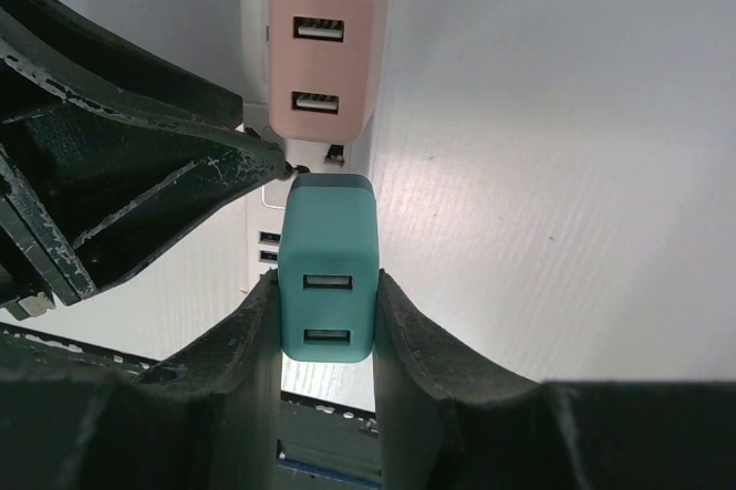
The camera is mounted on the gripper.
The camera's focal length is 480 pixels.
- how long is the teal adapter near <329, 247> actually, not in the image
Report lengths in inches. Reply in plain English.
- 2.1 in end to end.
- Does the teal adapter near <329, 247> measure wider than 2.1 in across? Yes or no?
- No.
- need distance the teal adapter near <329, 247> to the pink USB charger plug near <325, 2>
Report lengths in inches. Reply in plain English.
- It comes to 2.3 in.
